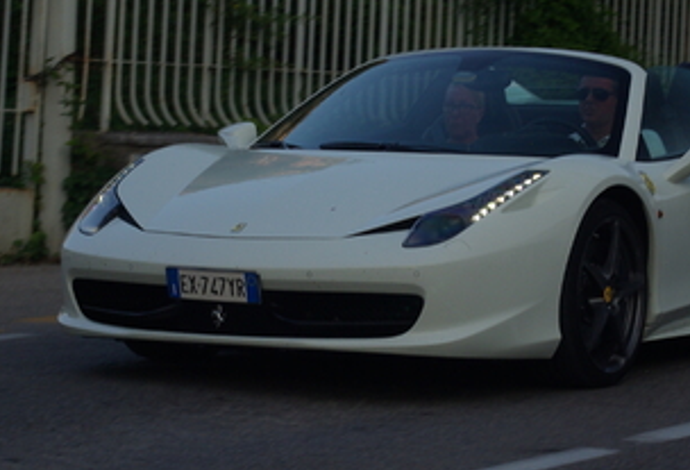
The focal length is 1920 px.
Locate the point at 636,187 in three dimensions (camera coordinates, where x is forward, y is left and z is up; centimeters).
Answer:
(721, -110, 18)

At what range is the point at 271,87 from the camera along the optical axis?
1397 cm

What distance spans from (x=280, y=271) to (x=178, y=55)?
684 cm

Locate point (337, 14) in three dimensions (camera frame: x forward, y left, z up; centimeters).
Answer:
(1429, 6, 163)

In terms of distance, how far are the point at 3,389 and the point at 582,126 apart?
8.01 ft

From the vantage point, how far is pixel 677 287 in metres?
7.55

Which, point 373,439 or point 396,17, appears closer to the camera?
point 373,439

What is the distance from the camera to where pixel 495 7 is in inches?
631

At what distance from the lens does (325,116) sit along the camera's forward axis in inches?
317

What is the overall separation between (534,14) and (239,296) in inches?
390

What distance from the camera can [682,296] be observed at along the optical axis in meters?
7.59

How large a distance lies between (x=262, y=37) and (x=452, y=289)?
7.58 m

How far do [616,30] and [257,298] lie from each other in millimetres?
11337

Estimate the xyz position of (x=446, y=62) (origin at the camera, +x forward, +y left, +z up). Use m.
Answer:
(8.06, -0.42, 0.72)

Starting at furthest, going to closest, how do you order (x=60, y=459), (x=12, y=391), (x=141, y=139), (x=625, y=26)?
(x=625, y=26) → (x=141, y=139) → (x=12, y=391) → (x=60, y=459)

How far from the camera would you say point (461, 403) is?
6.83 metres

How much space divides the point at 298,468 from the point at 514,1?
429 inches

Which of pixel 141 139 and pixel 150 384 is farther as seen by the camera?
pixel 141 139

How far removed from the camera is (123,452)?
5931 millimetres

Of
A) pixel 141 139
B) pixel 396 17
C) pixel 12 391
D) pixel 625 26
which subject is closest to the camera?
pixel 12 391

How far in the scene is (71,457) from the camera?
5.88 m

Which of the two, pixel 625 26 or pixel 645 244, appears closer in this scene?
pixel 645 244

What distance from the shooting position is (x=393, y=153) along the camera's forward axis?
290 inches
